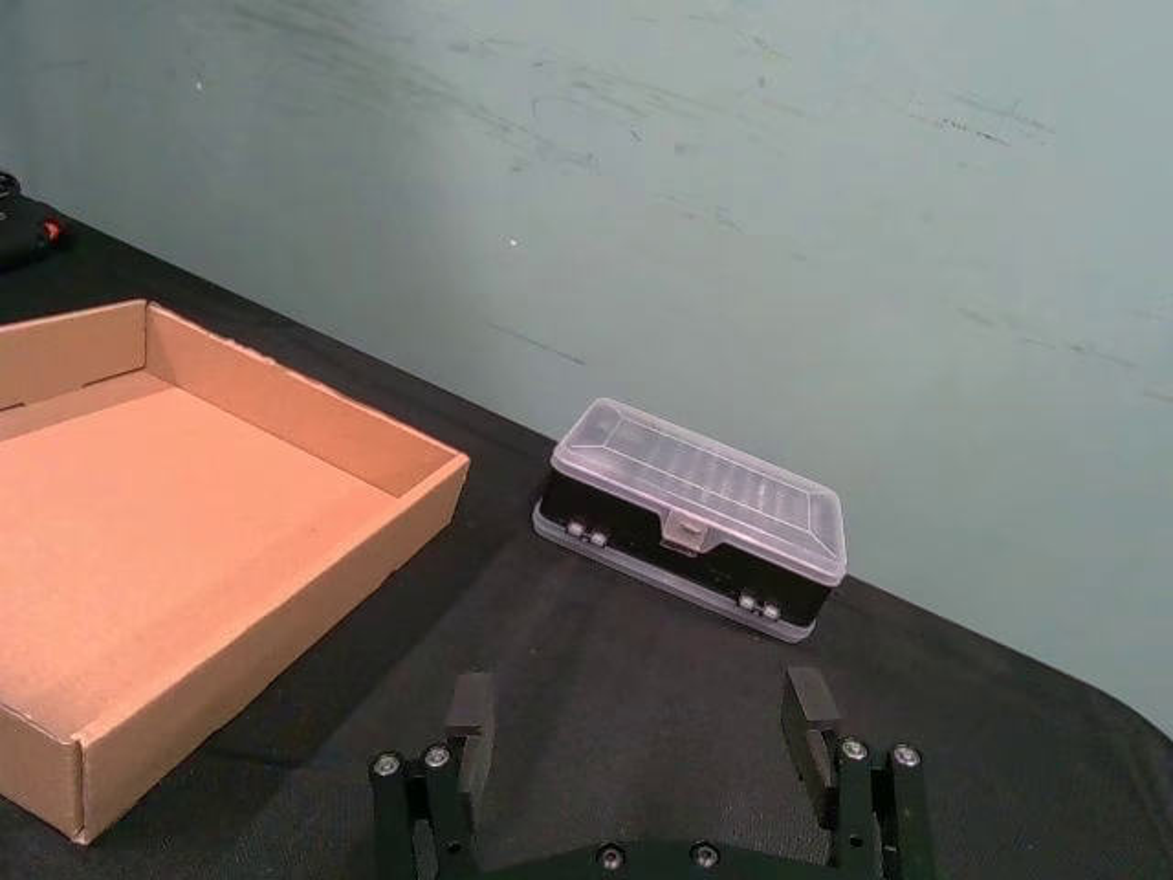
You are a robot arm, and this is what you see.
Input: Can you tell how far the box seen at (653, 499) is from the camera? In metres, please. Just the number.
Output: 0.353
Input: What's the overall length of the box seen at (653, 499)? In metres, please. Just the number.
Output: 0.151
